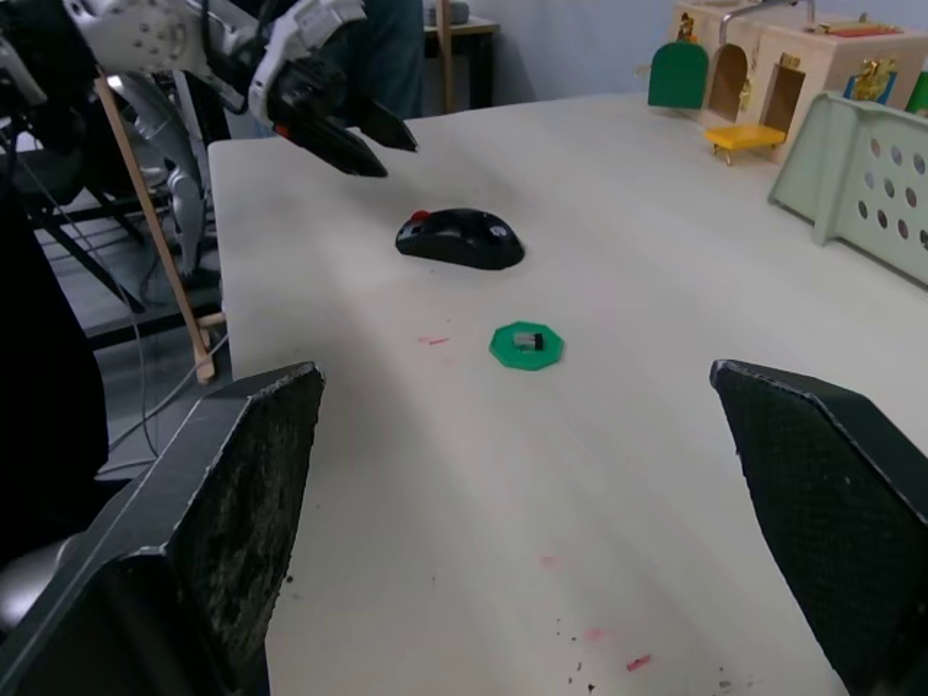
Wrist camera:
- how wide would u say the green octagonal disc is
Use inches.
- about 1.8 inches
